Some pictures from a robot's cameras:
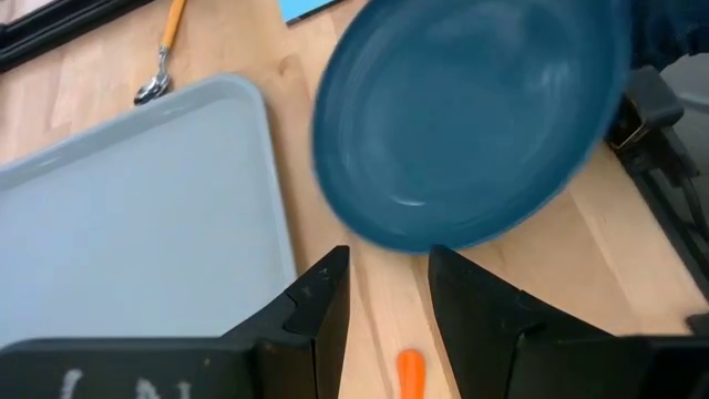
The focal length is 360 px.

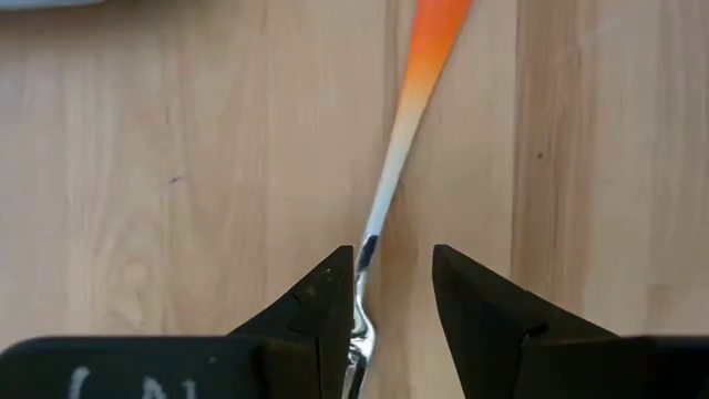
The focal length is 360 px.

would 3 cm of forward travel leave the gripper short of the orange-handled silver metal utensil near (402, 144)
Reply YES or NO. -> YES
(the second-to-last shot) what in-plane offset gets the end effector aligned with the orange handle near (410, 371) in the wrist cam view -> 3 cm to the right and 16 cm down
